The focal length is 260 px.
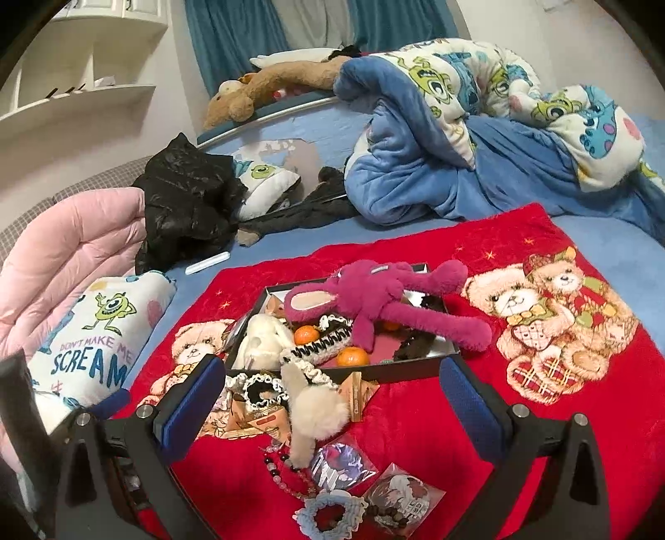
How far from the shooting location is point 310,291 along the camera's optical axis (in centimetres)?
35.2

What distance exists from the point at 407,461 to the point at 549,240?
52.9 cm

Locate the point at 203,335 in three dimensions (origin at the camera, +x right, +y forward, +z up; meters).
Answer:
(-0.258, 0.457, -0.107)

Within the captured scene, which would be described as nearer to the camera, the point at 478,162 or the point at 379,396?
the point at 379,396

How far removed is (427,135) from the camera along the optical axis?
56.8cm

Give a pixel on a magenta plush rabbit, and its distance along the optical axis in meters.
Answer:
(374,307), 0.318 meters

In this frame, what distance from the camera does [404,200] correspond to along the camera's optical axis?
2.124ft

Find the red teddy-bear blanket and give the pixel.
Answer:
[561, 433]

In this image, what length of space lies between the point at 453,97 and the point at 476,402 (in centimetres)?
79.3

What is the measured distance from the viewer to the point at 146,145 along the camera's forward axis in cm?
110.0

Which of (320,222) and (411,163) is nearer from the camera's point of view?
(411,163)

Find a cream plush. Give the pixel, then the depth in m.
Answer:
[262, 341], 0.329 m

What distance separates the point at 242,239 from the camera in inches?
34.50

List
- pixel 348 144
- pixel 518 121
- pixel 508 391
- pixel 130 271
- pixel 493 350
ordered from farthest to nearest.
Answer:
pixel 348 144
pixel 130 271
pixel 518 121
pixel 493 350
pixel 508 391

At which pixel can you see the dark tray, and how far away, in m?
(416, 366), 0.270 m

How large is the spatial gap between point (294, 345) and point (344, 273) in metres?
0.12

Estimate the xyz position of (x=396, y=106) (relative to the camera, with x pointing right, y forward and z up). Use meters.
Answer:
(0.174, 0.559, 0.477)

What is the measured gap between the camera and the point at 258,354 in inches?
12.33

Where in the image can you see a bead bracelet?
(287,470)

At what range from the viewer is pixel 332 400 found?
0.761 feet

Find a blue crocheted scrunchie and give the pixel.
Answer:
[331, 515]

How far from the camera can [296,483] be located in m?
0.20

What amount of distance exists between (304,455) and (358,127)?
1161mm
